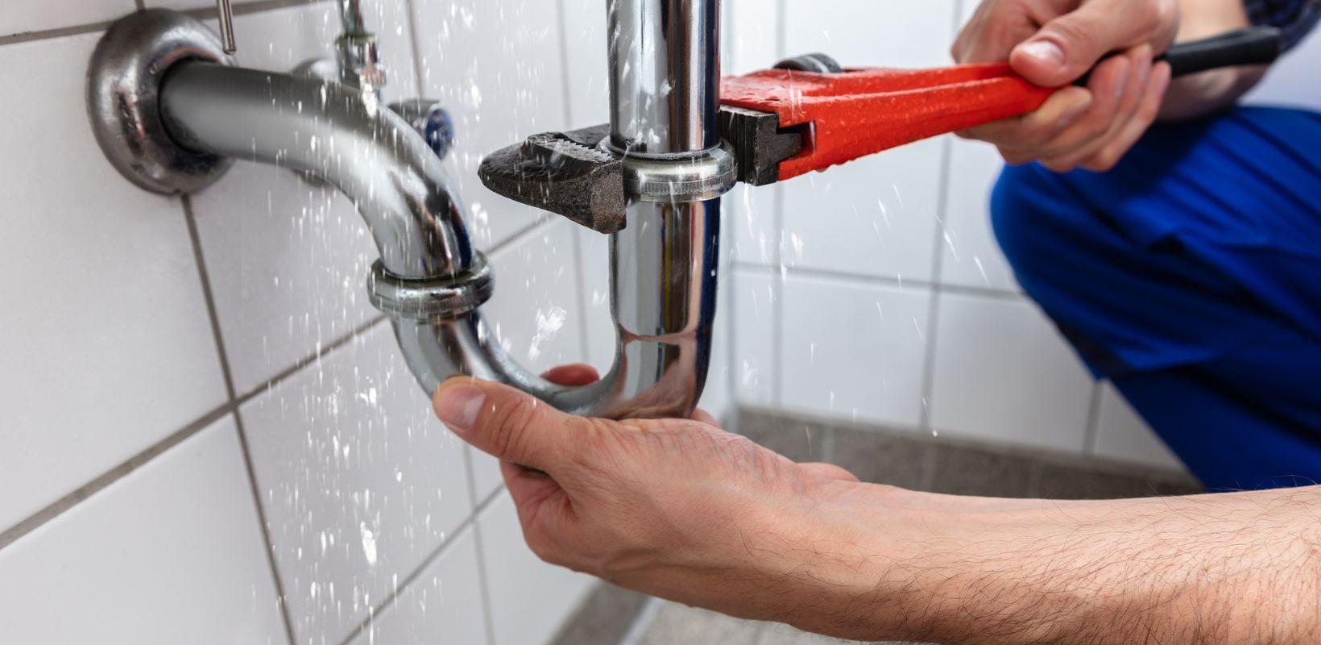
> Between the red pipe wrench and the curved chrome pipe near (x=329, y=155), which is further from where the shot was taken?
The red pipe wrench
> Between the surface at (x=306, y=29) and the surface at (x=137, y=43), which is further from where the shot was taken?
The surface at (x=306, y=29)
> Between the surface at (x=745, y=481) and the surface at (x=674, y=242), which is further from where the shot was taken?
The surface at (x=745, y=481)
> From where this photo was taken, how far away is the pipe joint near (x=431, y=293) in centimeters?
Roughly 37.7 centimetres
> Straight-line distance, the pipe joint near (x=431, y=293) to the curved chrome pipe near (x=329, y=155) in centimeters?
Roughly 5.2 centimetres
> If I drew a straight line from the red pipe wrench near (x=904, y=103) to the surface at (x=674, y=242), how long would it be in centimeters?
Roughly 11.4 centimetres
